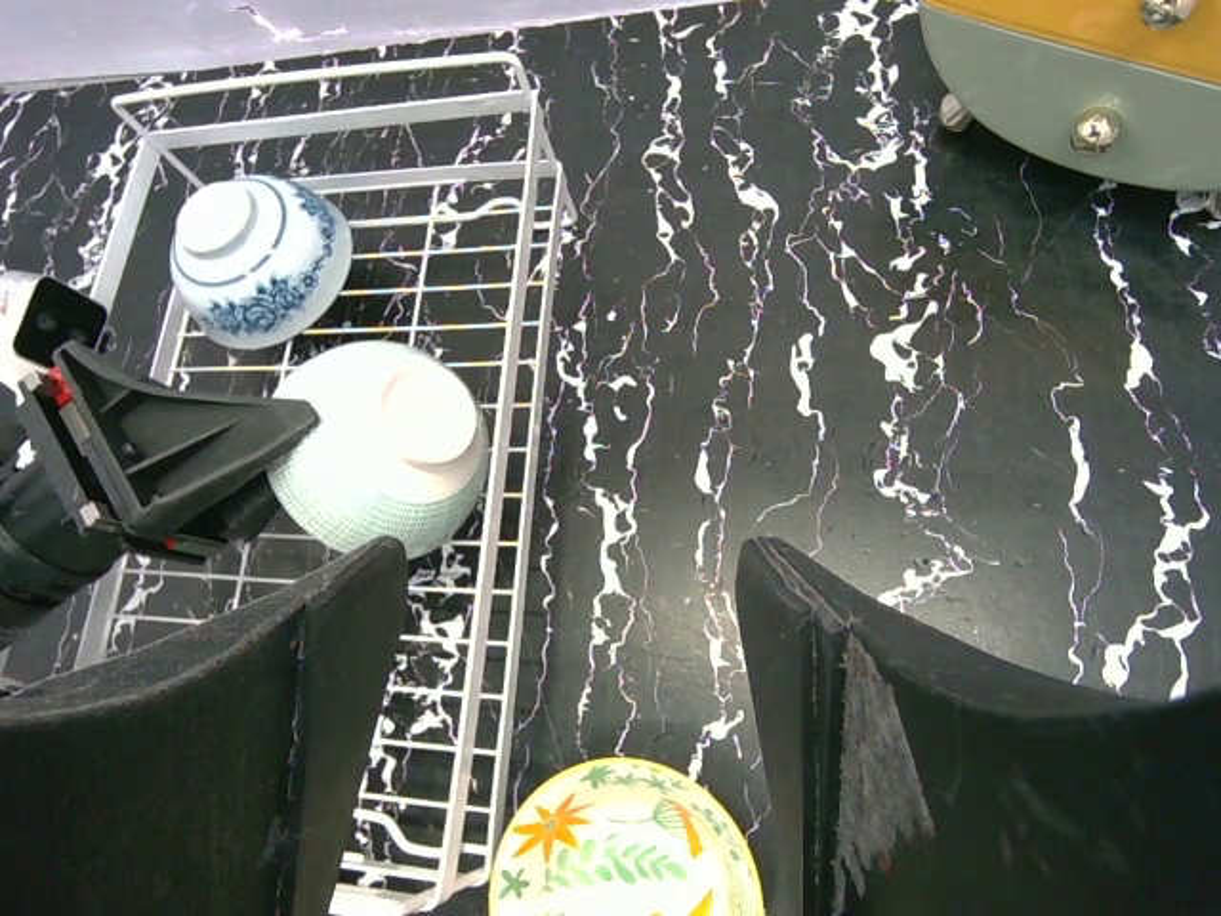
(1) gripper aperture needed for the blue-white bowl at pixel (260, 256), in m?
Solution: 0.102
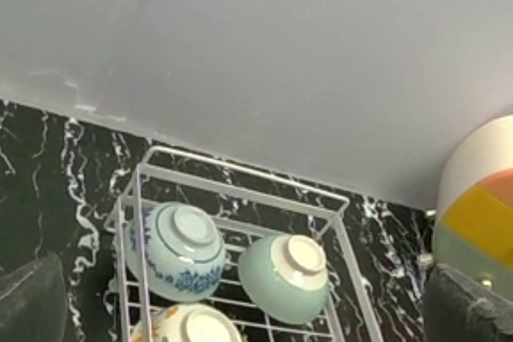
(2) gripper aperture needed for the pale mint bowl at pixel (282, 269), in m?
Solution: 0.096
